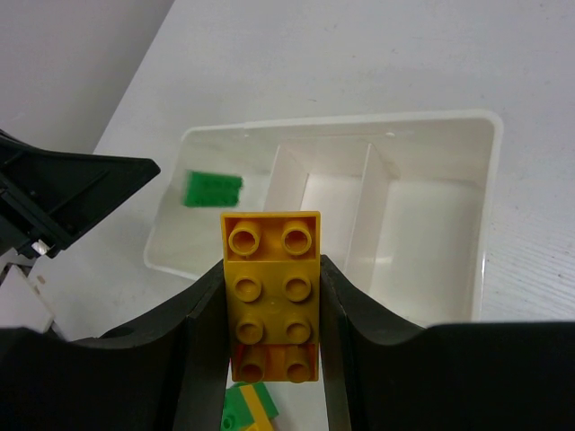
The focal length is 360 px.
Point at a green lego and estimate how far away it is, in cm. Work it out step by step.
Pixel: (207, 189)
Edges: (211, 206), (214, 173)
Span in the image = √((214 − 211)² + (206 − 173)²) = 33 px
Actual span ≈ 3.4 cm
Distance from the camera = focal length × actual span / span in the image = 360 × 3.4 / 33 = 37.1 cm
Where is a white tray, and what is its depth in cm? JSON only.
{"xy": [398, 183], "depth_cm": 32.1}
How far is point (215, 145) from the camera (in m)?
0.37
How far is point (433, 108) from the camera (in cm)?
32.8
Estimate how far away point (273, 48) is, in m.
0.46
